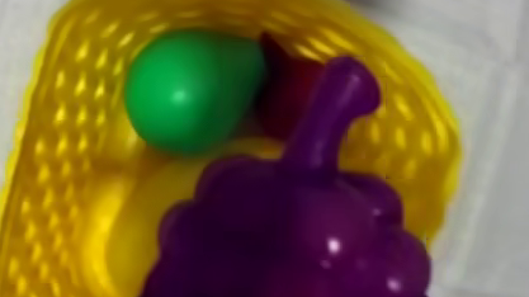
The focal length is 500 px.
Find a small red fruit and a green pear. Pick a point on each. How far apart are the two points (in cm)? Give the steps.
Small red fruit: at (287, 81), depth ~ 24.7 cm
Green pear: at (190, 88), depth ~ 21.7 cm
Gap across the image ~ 4.4 cm
Depth gap = 24.7 - 21.7 = 3.0 cm
Distance = sqrt(gap across the image**2 + depth gap**2) = sqrt(4.4**2 + 3.0**2) = 5.3 cm
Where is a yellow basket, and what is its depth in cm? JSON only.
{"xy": [48, 197], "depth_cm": 20.8}
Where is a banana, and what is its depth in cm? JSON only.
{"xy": [124, 235], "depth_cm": 26.2}
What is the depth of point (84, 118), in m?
0.21
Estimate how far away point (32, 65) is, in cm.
25.2
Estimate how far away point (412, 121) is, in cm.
21.8
